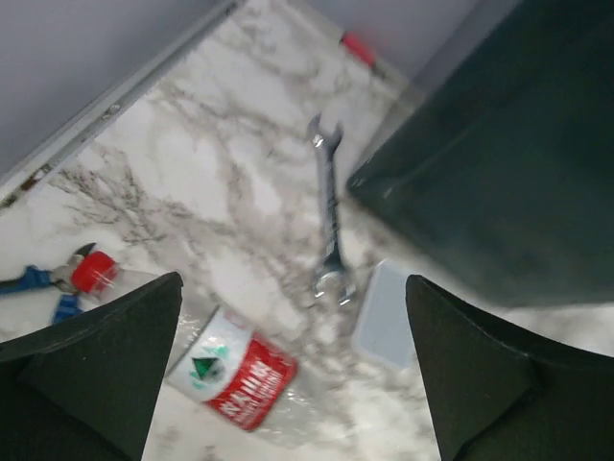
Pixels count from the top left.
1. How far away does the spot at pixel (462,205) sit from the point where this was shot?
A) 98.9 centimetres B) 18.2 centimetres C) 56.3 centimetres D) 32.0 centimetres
D)
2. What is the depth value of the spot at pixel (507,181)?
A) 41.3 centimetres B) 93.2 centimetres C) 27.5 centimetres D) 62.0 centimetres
C)
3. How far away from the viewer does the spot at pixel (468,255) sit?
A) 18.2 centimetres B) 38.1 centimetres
B)
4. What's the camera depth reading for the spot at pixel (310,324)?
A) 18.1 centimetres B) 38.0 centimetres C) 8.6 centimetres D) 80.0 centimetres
B)
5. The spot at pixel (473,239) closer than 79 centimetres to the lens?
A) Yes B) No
A)
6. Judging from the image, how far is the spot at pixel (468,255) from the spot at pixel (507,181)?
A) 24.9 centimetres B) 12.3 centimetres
B)
